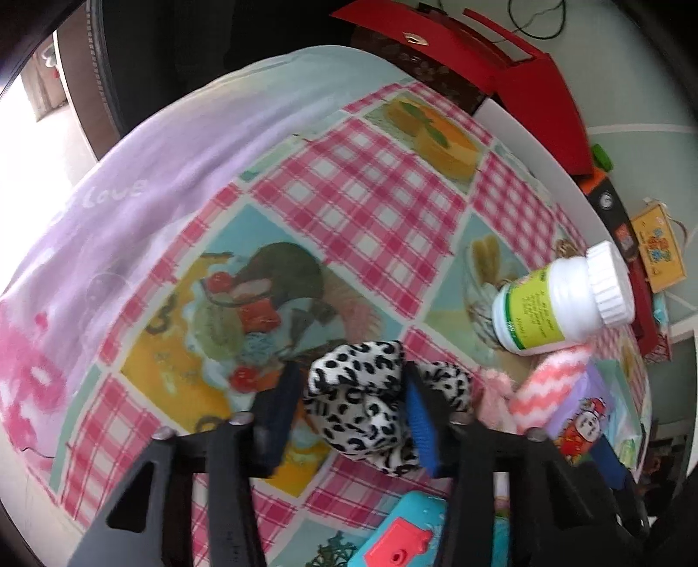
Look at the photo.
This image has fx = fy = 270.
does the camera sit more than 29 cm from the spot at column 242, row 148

no

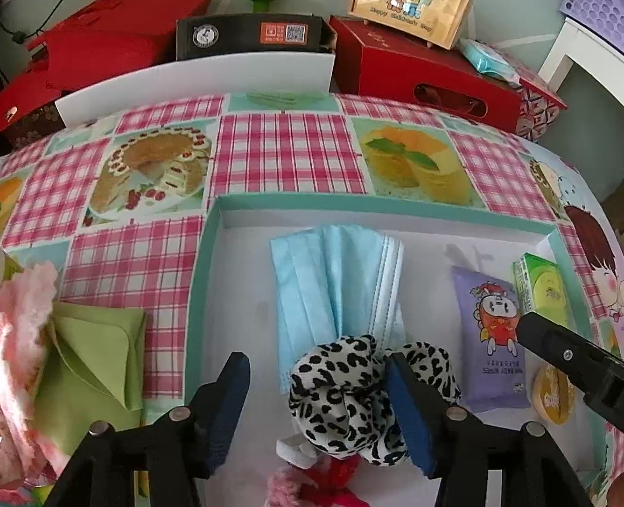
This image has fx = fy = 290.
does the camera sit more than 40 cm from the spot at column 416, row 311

no

